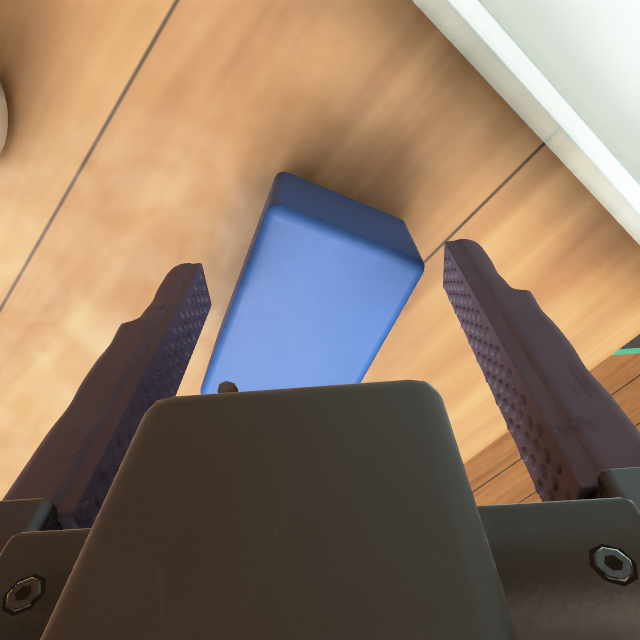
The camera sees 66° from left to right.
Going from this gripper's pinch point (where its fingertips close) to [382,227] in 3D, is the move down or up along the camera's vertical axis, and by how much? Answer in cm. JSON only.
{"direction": "up", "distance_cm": 2.0}

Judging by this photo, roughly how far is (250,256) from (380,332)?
2.21 inches

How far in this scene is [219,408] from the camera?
4.9cm

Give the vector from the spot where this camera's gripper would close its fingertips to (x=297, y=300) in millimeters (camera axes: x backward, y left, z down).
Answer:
(-10, 9, 9)

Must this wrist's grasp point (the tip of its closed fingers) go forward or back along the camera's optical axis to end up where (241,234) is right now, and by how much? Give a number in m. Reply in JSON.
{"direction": "forward", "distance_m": 0.049}

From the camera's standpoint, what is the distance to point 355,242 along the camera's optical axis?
167 mm

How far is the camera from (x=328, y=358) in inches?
7.51

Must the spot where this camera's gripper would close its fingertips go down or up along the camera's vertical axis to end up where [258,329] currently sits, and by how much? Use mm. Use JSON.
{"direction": "down", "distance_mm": 19}

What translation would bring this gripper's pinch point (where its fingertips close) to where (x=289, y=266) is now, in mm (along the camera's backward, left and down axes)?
(-3, 12, -3)

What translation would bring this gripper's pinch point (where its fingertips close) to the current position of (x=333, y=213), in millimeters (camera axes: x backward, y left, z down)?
(-9, -4, -23)

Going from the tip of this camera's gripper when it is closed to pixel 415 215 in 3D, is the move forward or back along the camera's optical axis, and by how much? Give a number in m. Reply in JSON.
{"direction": "forward", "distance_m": 0.046}

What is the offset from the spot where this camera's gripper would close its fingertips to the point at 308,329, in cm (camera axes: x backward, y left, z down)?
(-1.6, 0.6, 1.9)

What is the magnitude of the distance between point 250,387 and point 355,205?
85 mm

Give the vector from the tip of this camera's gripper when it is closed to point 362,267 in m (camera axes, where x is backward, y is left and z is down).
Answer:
(-0.003, -0.014, -0.003)

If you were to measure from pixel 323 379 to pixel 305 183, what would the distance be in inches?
3.10

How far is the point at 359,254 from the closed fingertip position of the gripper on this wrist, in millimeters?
14

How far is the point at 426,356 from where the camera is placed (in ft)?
0.83

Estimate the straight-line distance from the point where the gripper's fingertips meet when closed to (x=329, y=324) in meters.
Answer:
0.02

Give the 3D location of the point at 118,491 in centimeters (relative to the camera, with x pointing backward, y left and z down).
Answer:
(-4.2, 1.7, 1.5)

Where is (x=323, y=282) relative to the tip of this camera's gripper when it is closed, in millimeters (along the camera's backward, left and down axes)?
(-6, 0, 2)
